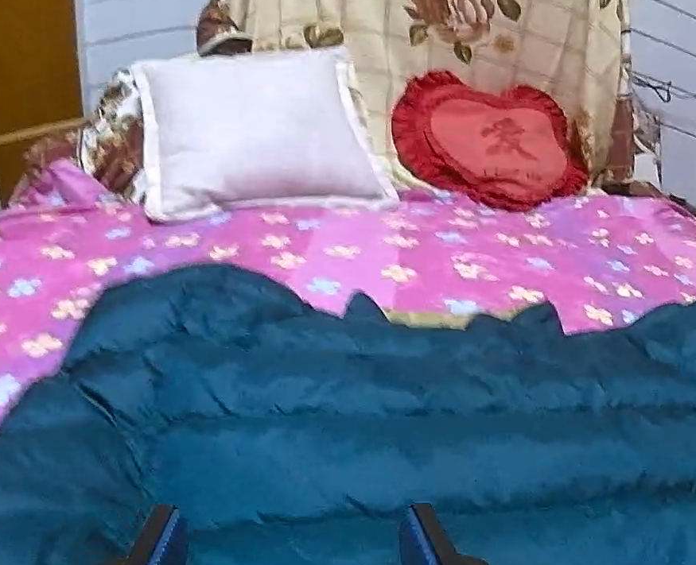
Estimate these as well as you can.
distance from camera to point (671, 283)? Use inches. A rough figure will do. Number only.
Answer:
25
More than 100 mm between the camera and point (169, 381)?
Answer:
yes
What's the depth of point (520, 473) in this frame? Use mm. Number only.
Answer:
171
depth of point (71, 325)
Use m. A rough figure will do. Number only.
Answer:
0.43
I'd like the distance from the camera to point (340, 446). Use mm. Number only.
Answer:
183
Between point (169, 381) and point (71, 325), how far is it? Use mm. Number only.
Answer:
278
